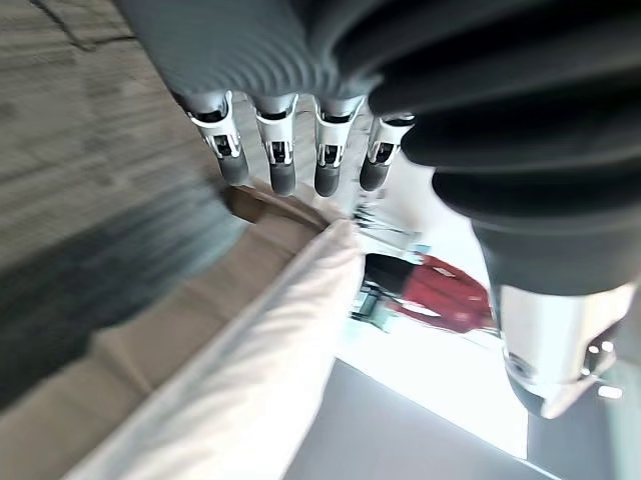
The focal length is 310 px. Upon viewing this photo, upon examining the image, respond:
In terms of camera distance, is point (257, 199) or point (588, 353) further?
point (257, 199)

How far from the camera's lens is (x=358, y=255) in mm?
949

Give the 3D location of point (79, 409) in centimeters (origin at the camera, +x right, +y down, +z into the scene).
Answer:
(-40.1, 24.6, 50.8)

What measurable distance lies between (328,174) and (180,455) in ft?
1.48

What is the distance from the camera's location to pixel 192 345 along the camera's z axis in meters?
0.63

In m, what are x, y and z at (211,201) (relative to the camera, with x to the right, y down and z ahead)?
(-0.383, -0.188, 1.042)

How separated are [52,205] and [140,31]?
79.5cm

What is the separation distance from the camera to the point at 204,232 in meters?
1.07

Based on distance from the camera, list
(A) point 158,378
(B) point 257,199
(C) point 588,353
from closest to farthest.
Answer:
1. (C) point 588,353
2. (A) point 158,378
3. (B) point 257,199

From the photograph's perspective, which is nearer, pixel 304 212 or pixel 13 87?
pixel 13 87

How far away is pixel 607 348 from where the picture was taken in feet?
0.50

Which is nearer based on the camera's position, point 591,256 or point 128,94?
point 591,256

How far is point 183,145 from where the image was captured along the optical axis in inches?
34.26

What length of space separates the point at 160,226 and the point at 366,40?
0.98 m

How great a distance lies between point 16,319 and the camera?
67.1 cm

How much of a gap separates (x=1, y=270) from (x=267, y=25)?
2.772 feet

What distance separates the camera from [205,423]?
491mm

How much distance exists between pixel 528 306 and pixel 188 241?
3.433ft

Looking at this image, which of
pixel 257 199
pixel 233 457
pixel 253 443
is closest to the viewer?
pixel 233 457

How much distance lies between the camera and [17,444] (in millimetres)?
456

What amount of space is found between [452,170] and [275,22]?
0.174 ft

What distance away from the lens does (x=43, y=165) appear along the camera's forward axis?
614mm

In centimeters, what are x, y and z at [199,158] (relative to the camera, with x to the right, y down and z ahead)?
(-37.8, -29.7, 93.5)
